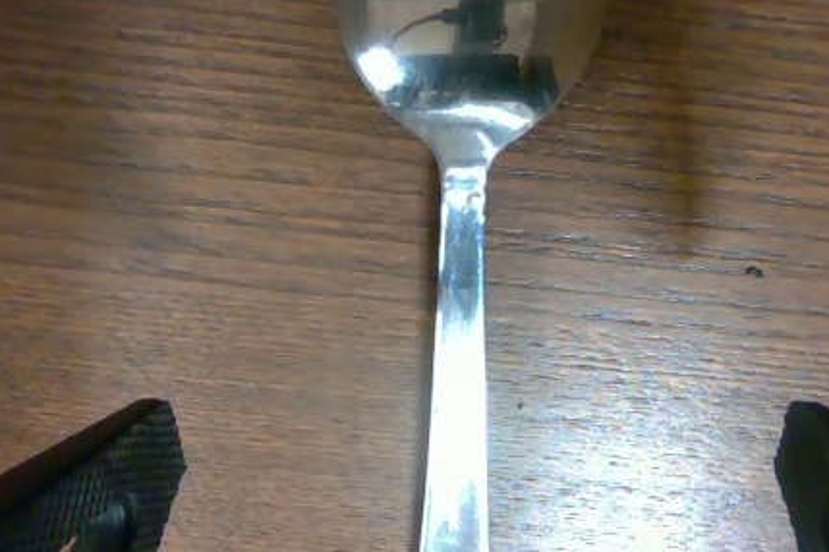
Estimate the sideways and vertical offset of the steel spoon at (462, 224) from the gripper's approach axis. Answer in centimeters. left: 0.2 centimeters, up: 2.1 centimeters
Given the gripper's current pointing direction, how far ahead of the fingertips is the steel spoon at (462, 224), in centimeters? 2.9 centimeters
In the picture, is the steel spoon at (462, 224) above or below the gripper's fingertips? above
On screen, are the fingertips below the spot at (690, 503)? no
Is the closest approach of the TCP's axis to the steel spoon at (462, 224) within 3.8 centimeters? yes
